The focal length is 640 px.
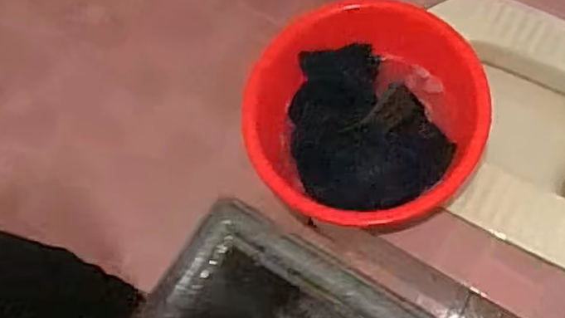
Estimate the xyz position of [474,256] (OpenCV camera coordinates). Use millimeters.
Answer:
(295, 151, 969)

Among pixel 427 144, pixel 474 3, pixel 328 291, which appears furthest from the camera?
pixel 474 3

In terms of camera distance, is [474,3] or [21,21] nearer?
[474,3]

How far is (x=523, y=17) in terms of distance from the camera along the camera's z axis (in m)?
1.05

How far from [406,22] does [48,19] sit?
99.9 centimetres

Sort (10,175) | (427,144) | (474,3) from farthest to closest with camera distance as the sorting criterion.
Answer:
(10,175)
(474,3)
(427,144)

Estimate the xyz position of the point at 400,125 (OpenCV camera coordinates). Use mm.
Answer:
(189, -53, 1013)

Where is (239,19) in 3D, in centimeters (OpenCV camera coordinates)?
(-10.1, -33.6, 155.8)

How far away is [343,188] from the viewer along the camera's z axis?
1.00m

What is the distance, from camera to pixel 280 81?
104.1cm

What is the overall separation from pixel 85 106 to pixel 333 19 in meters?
0.78

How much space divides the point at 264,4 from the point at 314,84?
1.831ft

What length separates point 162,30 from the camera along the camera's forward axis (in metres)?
1.59

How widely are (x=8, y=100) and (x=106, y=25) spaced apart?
28.6cm

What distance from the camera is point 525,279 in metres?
0.94

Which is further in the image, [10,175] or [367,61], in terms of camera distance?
[10,175]

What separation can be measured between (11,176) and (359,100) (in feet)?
3.01

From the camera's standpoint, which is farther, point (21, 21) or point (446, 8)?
point (21, 21)

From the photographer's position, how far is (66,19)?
5.307ft

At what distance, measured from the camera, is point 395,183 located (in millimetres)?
974

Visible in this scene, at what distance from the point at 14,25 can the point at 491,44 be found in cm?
116.4

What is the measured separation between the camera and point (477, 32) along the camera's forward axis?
1.10 metres

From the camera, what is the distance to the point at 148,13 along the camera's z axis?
1594 millimetres
